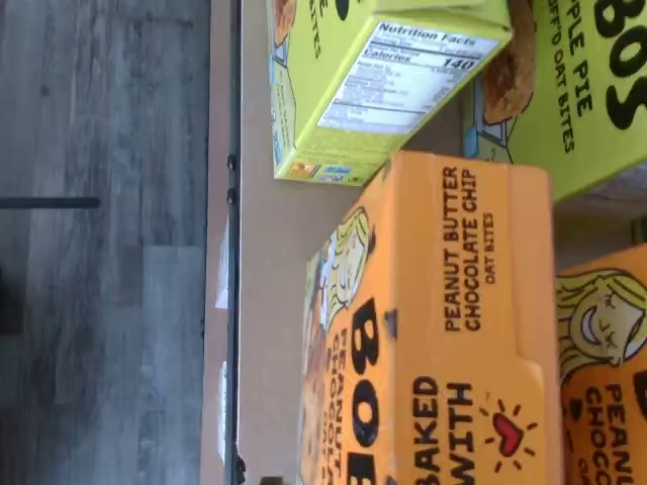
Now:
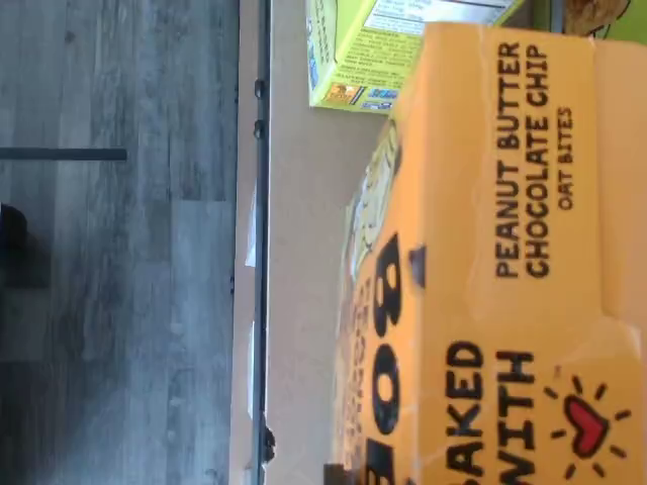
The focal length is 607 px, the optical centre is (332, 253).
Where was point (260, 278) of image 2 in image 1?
[233, 324]
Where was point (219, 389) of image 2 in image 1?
[190, 430]
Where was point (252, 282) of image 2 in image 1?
[222, 324]
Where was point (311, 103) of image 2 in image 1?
[276, 176]
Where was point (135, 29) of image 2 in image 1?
[109, 84]
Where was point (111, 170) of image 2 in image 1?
[84, 217]
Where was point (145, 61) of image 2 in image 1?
[118, 113]
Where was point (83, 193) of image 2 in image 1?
[56, 240]
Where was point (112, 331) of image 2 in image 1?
[84, 375]
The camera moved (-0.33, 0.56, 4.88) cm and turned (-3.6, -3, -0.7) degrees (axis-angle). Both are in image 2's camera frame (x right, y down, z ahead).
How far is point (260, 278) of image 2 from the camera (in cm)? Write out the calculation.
Match in image 1: (233, 324)
Lens distortion: small
Corrected for the turn = (233, 324) rotated by (3.6, 3, 0.7) degrees = (265, 284)
Disparity in y = 284 − 278 = 6 px, too small to triangulate
Depth ≈ 27.6 cm
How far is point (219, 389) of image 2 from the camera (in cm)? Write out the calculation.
Match in image 1: (190, 430)
Lens distortion: small
Corrected for the turn = (190, 430) rotated by (3.6, 3, 0.7) degrees = (223, 386)
Disparity in x = 223 − 219 = 4 px, too small to triangulate
Depth ≈ 92.4 cm
